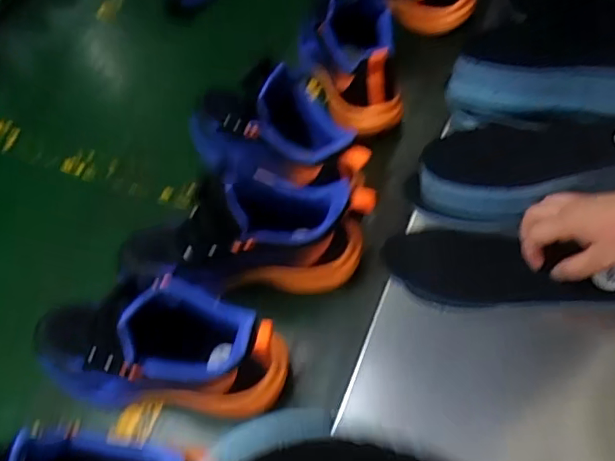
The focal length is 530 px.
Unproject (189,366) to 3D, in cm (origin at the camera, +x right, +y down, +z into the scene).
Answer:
(-9.5, 10.9, 42.2)

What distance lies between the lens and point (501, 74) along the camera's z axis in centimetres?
55.5

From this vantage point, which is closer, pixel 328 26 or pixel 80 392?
pixel 80 392

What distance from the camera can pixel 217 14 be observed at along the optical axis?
1.031 m

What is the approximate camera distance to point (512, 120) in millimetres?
597

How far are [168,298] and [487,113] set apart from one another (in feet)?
1.301

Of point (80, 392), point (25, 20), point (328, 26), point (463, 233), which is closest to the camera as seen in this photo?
point (80, 392)

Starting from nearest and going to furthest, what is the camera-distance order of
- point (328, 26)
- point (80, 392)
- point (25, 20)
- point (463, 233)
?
point (80, 392)
point (463, 233)
point (328, 26)
point (25, 20)

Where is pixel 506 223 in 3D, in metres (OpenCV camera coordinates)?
(0.194, -0.007, 0.543)

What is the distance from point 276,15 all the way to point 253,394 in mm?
797

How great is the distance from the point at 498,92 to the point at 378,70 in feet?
0.410

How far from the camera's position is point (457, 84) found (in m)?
0.588

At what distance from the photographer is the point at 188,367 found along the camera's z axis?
422mm

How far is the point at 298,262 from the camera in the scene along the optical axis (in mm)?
522

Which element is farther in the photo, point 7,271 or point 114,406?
point 7,271

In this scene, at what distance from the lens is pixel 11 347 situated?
1.821ft

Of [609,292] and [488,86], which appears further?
[488,86]

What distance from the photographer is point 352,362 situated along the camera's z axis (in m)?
0.515

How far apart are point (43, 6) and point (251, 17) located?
16.78 inches

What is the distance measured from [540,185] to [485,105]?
12.3 centimetres

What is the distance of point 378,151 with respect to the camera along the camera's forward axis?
0.659m

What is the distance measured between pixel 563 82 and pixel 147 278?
458mm

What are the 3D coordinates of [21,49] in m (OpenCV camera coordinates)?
(-0.599, -0.378, 1.071)
